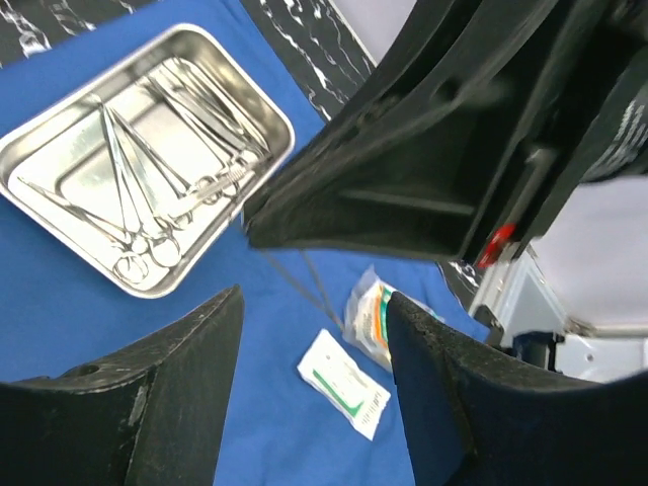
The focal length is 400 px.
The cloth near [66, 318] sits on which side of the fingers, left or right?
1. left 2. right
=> 1
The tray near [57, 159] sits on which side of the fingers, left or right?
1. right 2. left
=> 2
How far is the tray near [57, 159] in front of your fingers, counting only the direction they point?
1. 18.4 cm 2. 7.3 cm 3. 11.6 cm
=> 1
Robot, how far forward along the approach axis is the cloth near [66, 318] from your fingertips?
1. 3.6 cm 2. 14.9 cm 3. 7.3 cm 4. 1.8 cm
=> 3
